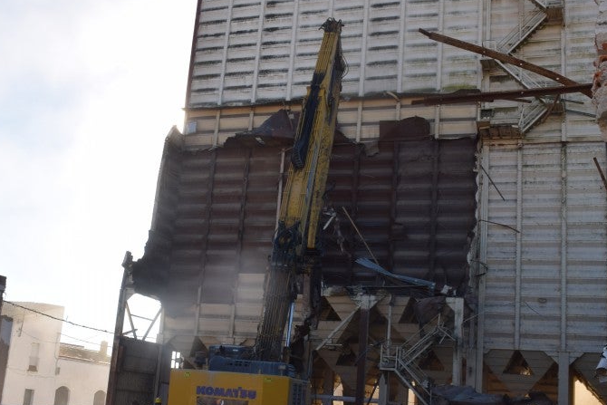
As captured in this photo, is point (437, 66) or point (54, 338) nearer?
point (437, 66)

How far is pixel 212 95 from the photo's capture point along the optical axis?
25.2m

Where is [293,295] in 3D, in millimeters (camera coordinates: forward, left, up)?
(14412, 204, -1843)

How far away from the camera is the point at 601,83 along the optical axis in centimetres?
548

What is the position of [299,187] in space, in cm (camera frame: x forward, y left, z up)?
(1563, 8, 33)

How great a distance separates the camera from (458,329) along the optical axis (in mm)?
18488

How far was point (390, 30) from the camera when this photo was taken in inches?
919

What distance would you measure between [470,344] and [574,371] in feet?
9.32

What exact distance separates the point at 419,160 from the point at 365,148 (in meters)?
1.73

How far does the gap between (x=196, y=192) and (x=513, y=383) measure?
11.5 meters

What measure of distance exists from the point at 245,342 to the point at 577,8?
1398cm

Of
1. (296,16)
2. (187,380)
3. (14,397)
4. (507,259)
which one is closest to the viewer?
(187,380)

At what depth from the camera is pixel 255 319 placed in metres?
21.9

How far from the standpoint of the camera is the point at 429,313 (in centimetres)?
1870

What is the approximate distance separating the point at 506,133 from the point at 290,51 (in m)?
7.82

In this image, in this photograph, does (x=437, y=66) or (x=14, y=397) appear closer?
(x=437, y=66)

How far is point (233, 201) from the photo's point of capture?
2340cm

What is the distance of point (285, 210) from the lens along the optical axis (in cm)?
1538

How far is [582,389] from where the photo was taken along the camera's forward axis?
30179 millimetres

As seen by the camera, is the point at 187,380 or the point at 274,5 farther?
the point at 274,5

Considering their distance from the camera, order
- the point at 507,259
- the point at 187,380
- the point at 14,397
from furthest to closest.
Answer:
the point at 14,397
the point at 507,259
the point at 187,380

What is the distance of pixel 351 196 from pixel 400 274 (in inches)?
115

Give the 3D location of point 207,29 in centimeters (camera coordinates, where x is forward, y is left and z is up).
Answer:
(2600, 338, 606)
